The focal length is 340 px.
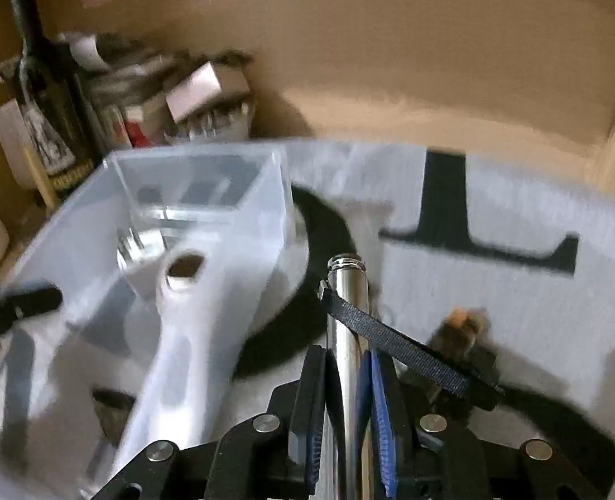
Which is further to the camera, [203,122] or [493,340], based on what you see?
[203,122]

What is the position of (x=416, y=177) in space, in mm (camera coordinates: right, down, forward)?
(99, -68, 303)

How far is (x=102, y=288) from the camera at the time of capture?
9.75 inches

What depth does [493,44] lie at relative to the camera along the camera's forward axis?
264 millimetres

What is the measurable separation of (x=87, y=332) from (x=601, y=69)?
1.733ft

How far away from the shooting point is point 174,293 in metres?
0.191

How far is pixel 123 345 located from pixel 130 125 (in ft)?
0.833

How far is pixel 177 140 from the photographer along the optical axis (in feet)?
1.126

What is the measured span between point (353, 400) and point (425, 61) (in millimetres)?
336

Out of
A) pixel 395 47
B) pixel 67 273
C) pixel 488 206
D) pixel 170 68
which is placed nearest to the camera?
pixel 67 273

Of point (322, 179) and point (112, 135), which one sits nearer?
point (322, 179)

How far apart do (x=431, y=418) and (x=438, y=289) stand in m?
0.153

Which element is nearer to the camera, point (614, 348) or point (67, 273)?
point (614, 348)

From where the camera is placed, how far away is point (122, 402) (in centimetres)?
17.8

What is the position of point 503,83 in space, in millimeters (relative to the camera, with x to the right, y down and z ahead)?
(197, -179, 287)

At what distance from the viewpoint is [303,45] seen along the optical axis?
0.332 m

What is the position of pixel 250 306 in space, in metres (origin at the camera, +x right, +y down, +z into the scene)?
(-0.037, 0.036, 0.219)

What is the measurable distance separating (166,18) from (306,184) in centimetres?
30.2

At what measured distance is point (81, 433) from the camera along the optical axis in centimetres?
16.1

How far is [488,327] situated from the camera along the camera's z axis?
0.189 m

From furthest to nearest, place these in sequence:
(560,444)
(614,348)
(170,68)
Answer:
(170,68) > (614,348) > (560,444)

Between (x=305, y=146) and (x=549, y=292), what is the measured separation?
0.894 ft

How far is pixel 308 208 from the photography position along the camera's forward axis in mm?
288
